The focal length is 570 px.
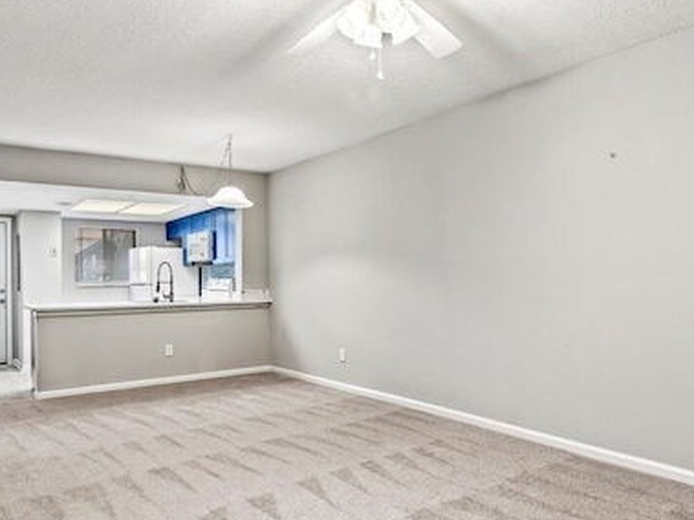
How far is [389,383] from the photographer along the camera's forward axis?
4945 millimetres

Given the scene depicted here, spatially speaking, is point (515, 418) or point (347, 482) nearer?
point (347, 482)

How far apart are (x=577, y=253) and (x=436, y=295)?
1.26m

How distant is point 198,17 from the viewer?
279 centimetres

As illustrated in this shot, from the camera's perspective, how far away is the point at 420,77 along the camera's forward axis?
3.73 metres

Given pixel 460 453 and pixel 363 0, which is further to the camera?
pixel 460 453

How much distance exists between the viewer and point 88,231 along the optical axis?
9.18 meters

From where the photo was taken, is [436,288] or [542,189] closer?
[542,189]

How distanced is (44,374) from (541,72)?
4.88 metres

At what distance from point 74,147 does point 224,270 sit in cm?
281

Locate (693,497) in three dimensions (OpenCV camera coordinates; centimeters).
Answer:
(168, 116, 281)

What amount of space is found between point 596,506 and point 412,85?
271 centimetres

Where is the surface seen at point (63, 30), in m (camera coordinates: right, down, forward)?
(-1.46, -1.18, 2.90)

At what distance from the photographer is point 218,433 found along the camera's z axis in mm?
3991

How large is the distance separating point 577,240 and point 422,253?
1.39m

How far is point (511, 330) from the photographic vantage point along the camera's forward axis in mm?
3919

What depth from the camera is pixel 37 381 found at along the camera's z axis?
17.1 feet

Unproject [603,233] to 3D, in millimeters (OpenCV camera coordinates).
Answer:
(1508, -156, 3396)

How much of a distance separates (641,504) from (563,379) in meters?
0.96

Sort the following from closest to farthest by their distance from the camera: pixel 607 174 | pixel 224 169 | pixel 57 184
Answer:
pixel 607 174 → pixel 57 184 → pixel 224 169

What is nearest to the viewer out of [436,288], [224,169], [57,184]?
[436,288]

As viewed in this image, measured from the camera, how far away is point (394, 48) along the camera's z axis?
329 centimetres

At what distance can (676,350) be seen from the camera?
3.06 meters
